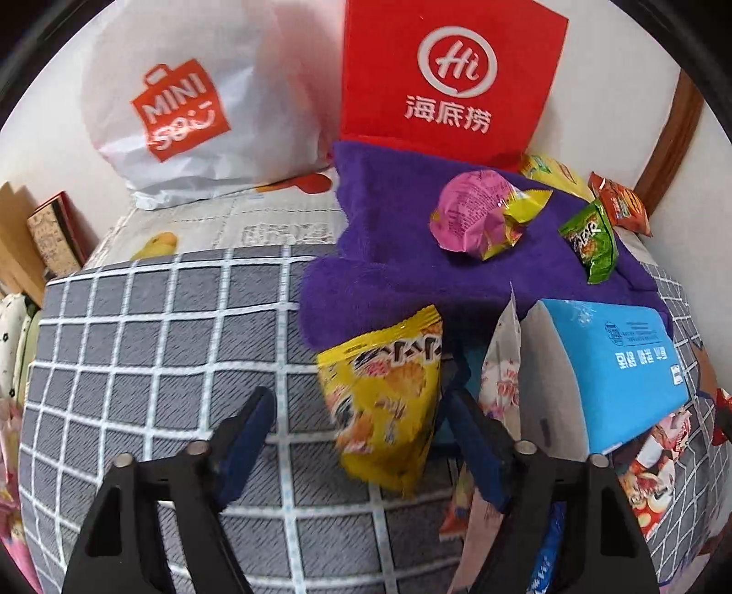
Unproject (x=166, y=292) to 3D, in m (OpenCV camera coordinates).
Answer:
(-0.136, -0.017, 0.165)

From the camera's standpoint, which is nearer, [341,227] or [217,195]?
[341,227]

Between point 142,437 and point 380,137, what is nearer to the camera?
point 142,437

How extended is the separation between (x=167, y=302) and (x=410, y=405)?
16.9 cm

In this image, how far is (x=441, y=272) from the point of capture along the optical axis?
19.8cm

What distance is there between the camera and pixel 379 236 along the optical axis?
186mm

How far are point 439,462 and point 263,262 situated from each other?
6.53 inches

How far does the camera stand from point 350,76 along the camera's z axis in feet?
0.649

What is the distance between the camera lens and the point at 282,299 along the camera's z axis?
170 millimetres

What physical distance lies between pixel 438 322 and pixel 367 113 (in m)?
0.238

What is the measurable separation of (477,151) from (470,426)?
30.4cm

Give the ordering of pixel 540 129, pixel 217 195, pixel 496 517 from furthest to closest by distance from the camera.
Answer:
pixel 540 129 → pixel 217 195 → pixel 496 517

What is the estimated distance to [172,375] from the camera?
0.455 feet

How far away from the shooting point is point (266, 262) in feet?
0.608

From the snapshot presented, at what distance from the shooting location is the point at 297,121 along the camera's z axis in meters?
0.227

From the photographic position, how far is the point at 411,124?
0.243 metres

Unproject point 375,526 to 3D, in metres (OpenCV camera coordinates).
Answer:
(0.008, 0.099, 0.106)
